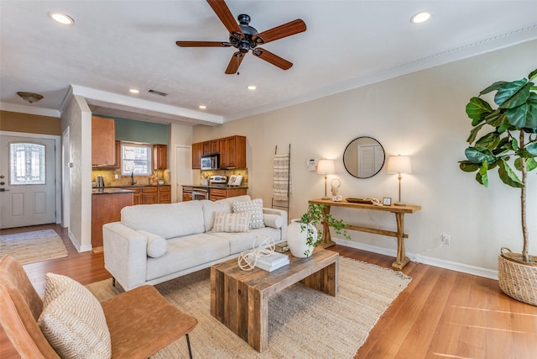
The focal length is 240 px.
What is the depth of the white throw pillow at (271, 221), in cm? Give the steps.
Endpoints: (263, 220), (283, 222)
True size ≈ 29.1 cm
Size in pixels = √((283 − 263)² + (222 − 220)²) = 20 px
Depth = focal length × true size / size in pixels = 240 × 29.1 / 20 = 349.2 cm
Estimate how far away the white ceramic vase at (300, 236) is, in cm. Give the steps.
Endpoints: (299, 219), (299, 258)
True size ≈ 36.1 cm
Size in pixels = 258 − 219 = 39 px
Depth = focal length × true size / size in pixels = 240 × 36.1 / 39 = 222.2 cm
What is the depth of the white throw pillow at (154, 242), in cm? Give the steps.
Endpoints: (137, 230), (166, 253)
True size ≈ 34.4 cm
Size in pixels = √((166 − 137)² + (253 − 230)²) = 37 px
Depth = focal length × true size / size in pixels = 240 × 34.4 / 37 = 223.1 cm
